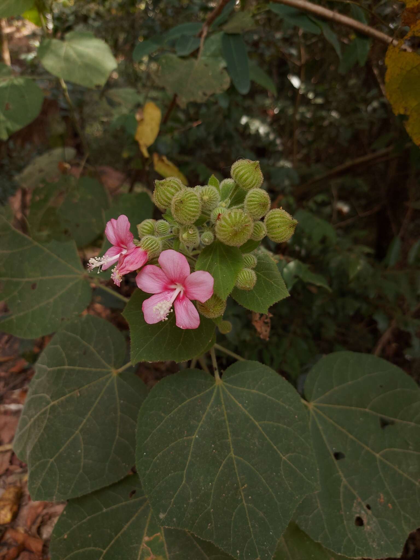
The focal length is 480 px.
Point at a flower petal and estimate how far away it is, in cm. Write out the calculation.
Position in the image: (157, 307)
Edge pixels: (145, 321), (171, 289)
Apparent span = sqrt((171 - 145)^2 + (321 - 289)^2) = 41 px
Actual span: about 1.9 cm
Distance from the camera = focal length * actual span / apparent span = 480 * 1.9 / 41 = 22.2 cm
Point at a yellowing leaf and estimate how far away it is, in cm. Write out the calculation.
Position in the image: (148, 126)
Edge pixels: (143, 154), (152, 102)
Apparent span = sqrt((152 - 143)^2 + (154 - 102)^2) = 53 px
Actual span: about 4.3 cm
Distance from the camera = focal length * actual span / apparent span = 480 * 4.3 / 53 = 38.9 cm
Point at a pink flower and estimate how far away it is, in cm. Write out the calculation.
Position in the image: (173, 289)
Edge pixels: (152, 264), (199, 323)
Apparent span = sqrt((199 - 152)^2 + (323 - 264)^2) = 75 px
Actual span: about 3.5 cm
Distance from the camera = focal length * actual span / apparent span = 480 * 3.5 / 75 = 22.4 cm
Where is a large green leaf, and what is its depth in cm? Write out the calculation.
Position in the image: (79, 413)
Edge pixels: (62, 498), (97, 318)
Apparent span = sqrt((97 - 62)^2 + (498 - 318)^2) = 183 px
Actual span: about 11.7 cm
Distance from the camera = focal length * actual span / apparent span = 480 * 11.7 / 183 = 30.7 cm
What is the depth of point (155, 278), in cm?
22.7
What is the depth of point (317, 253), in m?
0.427
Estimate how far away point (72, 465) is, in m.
0.292
